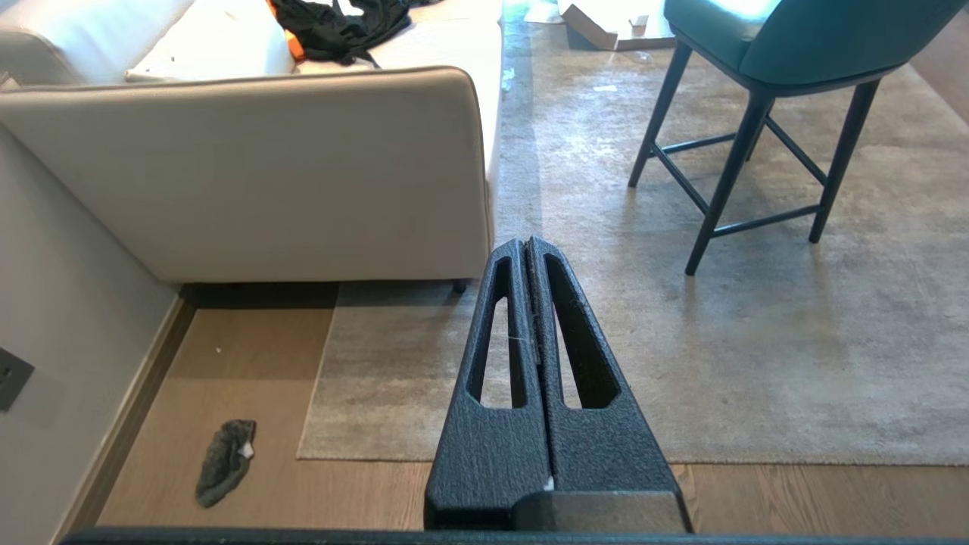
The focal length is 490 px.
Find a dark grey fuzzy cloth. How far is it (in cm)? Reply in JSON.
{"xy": [227, 464], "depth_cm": 106.9}
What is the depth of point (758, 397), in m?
1.09
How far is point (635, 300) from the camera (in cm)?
126.8
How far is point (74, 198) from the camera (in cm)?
100.1
